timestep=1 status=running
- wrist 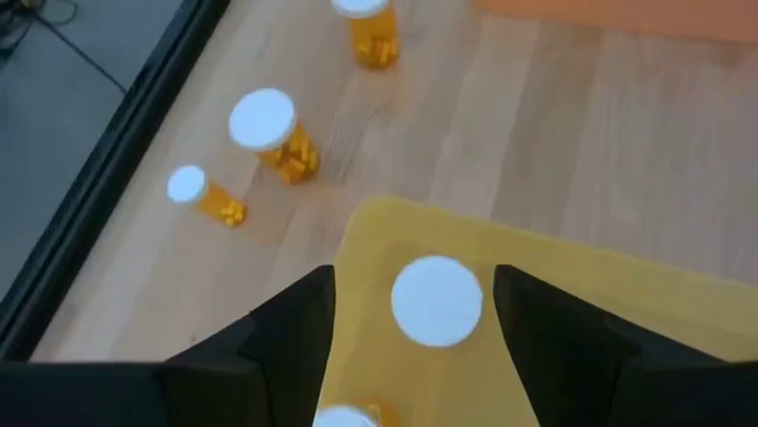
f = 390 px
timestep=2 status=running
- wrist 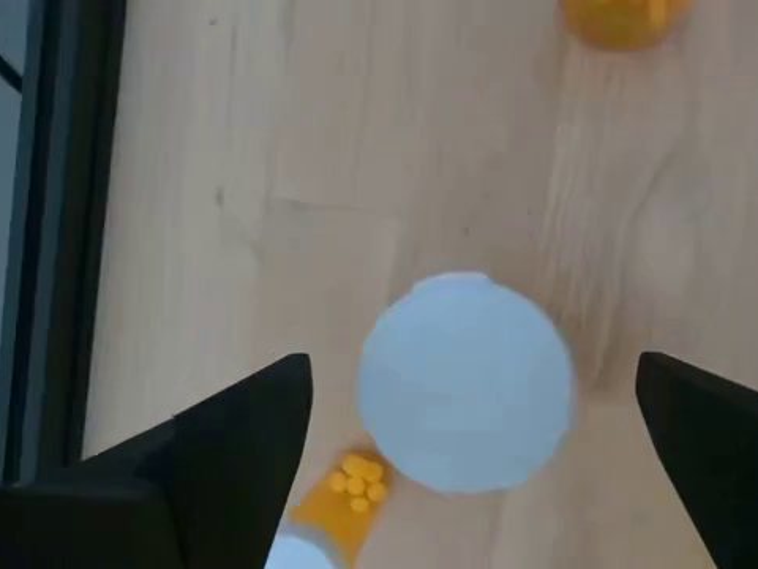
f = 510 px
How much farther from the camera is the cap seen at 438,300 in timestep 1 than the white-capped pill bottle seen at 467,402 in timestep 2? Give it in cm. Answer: 8.6 centimeters.
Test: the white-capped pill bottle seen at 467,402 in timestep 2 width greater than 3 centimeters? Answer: Yes.
